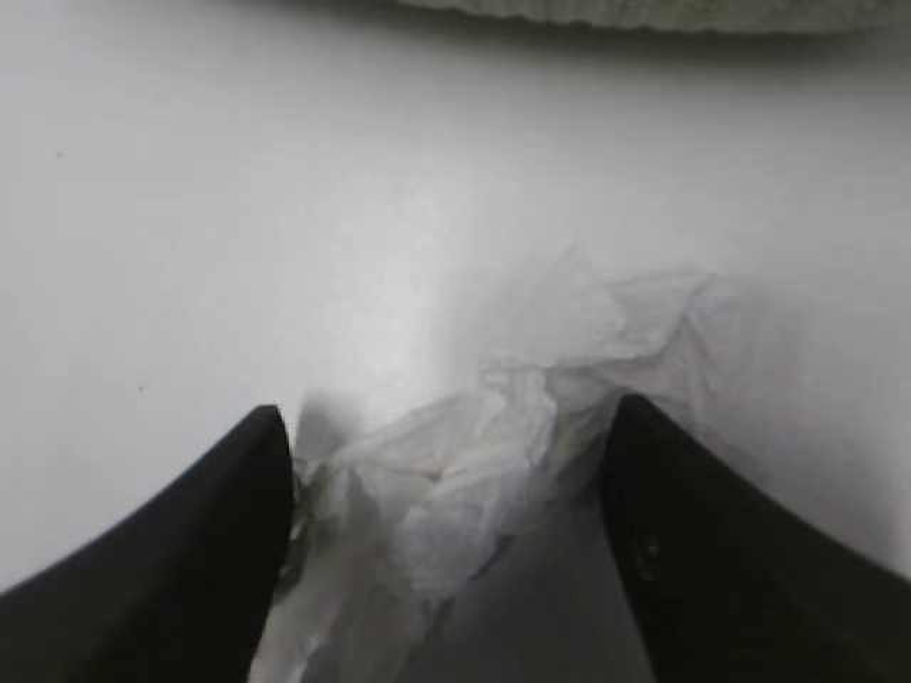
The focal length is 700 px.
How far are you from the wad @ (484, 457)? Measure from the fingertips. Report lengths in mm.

10 millimeters.

